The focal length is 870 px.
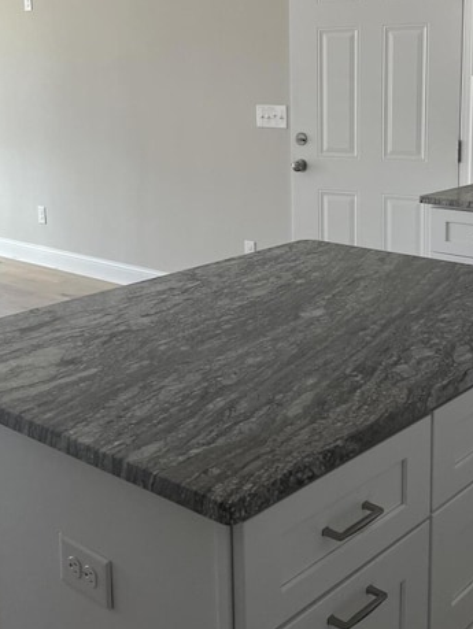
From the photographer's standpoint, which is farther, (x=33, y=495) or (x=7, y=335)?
(x=7, y=335)

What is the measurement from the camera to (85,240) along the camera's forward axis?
19.4 ft

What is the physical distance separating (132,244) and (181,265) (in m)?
0.46

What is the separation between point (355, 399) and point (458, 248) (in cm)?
210

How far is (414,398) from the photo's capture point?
132 centimetres

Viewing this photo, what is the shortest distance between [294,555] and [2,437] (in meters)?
0.53

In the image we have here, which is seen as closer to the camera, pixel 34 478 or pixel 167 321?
pixel 34 478

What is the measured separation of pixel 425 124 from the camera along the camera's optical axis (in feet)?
12.7

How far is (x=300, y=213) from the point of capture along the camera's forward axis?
14.7ft

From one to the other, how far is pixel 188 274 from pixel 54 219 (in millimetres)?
4221

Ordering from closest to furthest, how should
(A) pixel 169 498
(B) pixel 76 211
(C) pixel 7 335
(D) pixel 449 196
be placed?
1. (A) pixel 169 498
2. (C) pixel 7 335
3. (D) pixel 449 196
4. (B) pixel 76 211

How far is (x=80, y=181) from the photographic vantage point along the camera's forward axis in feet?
19.0

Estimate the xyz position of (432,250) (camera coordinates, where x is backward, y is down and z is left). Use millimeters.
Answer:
(-3379, -251, -765)

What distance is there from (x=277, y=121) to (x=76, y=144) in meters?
1.80

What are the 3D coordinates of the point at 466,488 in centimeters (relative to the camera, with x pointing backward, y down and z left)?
(-153, 30, -40)

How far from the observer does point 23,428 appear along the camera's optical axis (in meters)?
1.29

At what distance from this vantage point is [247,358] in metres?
1.52

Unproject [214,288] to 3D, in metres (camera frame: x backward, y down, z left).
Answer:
(-1.97, -0.06, 0.05)

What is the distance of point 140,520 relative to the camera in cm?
121

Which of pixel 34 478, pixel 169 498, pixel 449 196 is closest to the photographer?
pixel 169 498

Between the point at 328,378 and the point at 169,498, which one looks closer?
the point at 169,498

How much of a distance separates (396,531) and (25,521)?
58 cm

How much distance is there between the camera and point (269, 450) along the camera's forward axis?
1.16 metres
